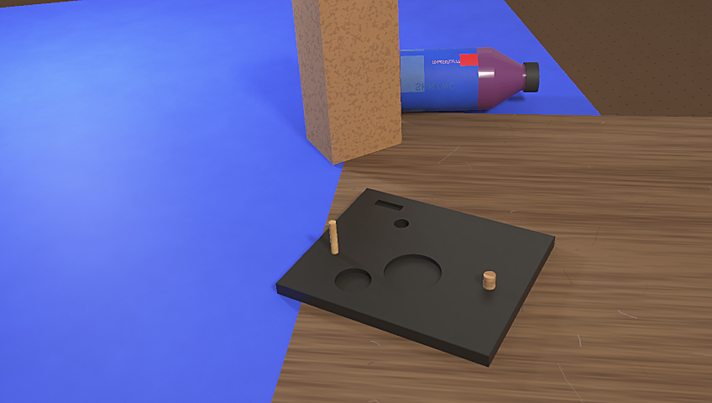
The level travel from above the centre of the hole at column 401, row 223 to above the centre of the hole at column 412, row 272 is 6.1 cm.
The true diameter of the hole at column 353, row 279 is 2.7 cm.
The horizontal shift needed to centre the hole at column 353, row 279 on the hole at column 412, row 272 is 4.4 cm.
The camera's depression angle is 34°.
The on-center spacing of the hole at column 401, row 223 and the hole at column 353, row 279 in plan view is 7.6 cm.
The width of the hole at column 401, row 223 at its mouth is 1.2 cm.
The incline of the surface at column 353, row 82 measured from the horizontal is 90°.
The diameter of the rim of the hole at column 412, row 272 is 4.2 cm.
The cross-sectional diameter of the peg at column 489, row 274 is 0.8 cm.
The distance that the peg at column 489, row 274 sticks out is 1.0 cm.
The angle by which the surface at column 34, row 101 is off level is 0°.
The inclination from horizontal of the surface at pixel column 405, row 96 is 86°.
